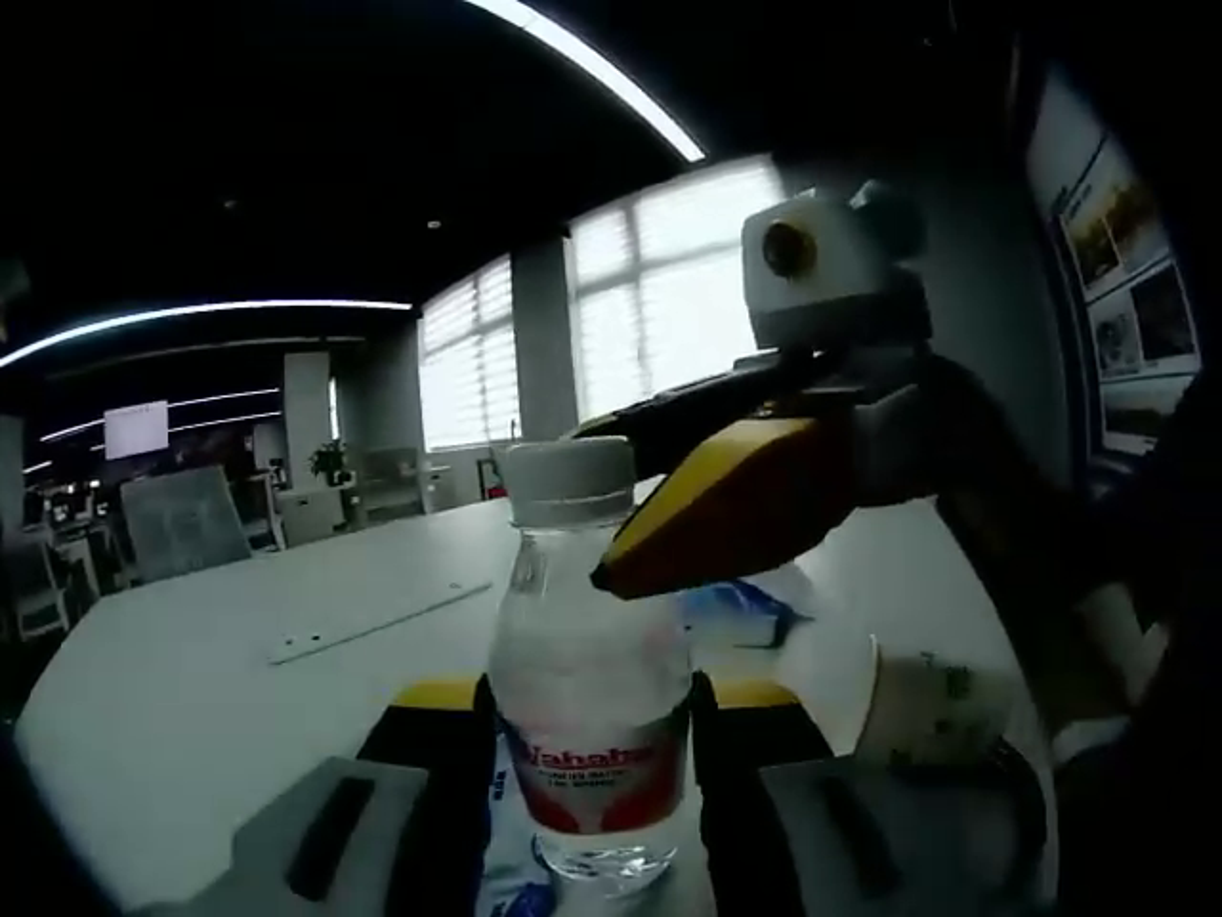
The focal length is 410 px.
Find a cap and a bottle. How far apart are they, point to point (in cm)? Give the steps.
Cap: pixel (569, 482), depth ≈ 8.2 cm
Bottle: pixel (587, 667), depth ≈ 8.0 cm
Difference in the image plane ≈ 4.0 cm
Depth difference = 8.2 - 8.0 = 0.2 cm
Straight-line distance = √(difference in the image plane² + depth difference²) = √(4.0² + 0.2²) = 4.0 cm
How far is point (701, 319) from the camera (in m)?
2.366
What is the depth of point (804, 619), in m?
0.320
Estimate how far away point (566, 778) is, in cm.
7.9
